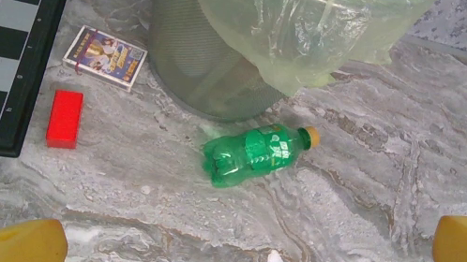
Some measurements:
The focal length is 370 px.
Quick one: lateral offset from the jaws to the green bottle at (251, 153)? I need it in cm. 0.6 centimeters to the right.
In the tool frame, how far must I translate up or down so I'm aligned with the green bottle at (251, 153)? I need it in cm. 17.7 centimeters down.
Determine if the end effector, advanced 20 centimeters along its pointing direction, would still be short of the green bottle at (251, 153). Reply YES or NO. YES.
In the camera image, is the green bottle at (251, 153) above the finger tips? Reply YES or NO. YES.
